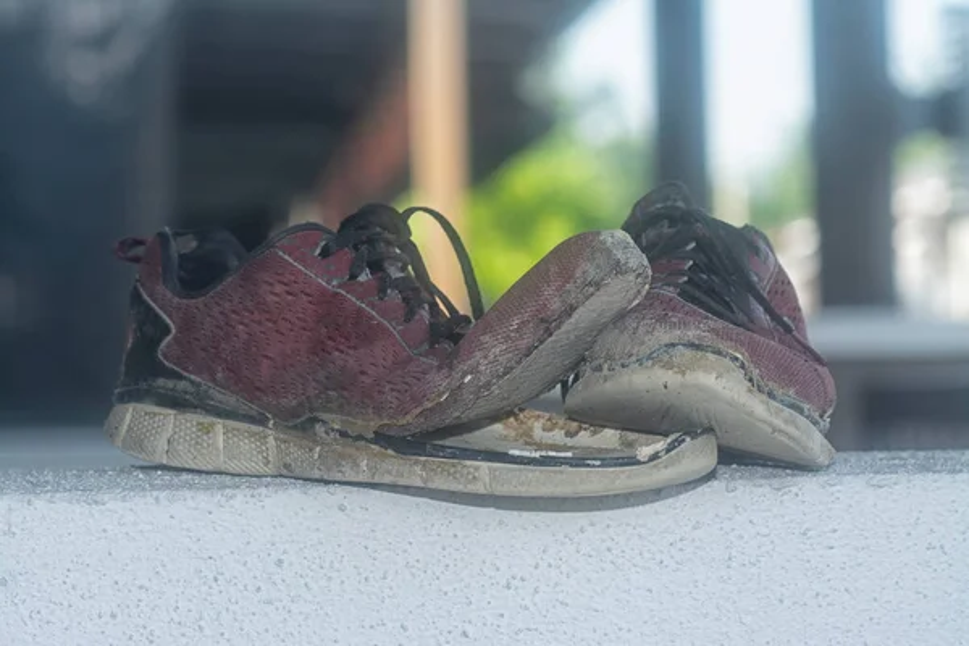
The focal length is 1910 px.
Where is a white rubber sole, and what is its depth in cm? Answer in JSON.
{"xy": [420, 472], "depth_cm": 86.6}
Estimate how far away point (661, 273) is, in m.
0.908
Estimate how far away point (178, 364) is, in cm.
93.9
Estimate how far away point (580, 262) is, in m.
0.828
